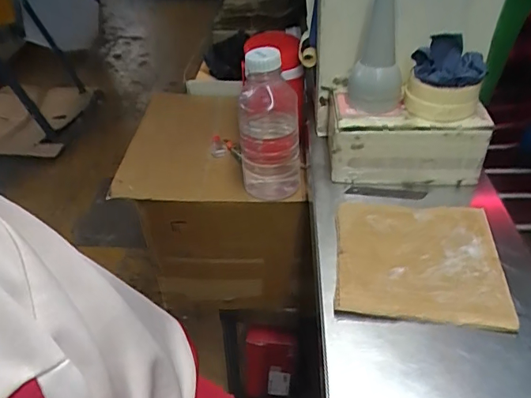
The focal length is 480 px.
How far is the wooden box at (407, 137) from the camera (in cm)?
64.0
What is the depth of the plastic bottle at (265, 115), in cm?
69.3
